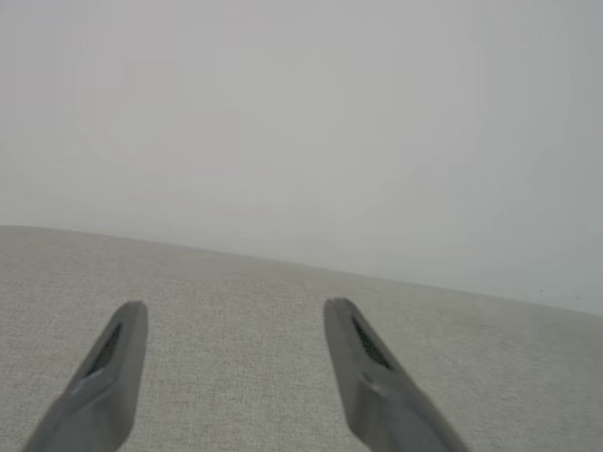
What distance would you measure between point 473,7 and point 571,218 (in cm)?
36.0

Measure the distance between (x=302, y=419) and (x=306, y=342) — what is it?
0.271 feet

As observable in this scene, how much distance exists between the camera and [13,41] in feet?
1.742

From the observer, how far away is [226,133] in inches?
24.18

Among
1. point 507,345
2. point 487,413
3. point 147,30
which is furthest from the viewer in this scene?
point 147,30

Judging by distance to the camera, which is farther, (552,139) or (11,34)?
(552,139)

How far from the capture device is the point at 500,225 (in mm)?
728

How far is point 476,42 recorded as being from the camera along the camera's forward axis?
0.614 metres

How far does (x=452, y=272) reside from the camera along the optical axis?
0.751 meters

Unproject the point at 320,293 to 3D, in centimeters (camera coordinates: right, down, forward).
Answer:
(1.8, 6.7, 44.9)

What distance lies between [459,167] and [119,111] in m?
0.486

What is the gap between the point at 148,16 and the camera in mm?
541

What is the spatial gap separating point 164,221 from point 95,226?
10.7 centimetres

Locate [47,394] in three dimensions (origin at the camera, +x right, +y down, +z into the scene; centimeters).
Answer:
(-15.8, 10.5, 25.4)

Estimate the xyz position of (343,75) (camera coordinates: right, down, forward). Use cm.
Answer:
(5.2, -19.8, 60.4)

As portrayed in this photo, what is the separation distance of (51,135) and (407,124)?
0.493 meters

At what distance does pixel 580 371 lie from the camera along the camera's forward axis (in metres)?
0.415

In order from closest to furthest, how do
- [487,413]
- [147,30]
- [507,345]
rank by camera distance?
[487,413]
[507,345]
[147,30]

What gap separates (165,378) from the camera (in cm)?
28.8

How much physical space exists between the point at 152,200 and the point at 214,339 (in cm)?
35.9

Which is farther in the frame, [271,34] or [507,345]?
[271,34]

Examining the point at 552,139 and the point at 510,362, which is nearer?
the point at 510,362

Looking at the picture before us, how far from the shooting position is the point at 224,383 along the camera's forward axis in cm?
29.7
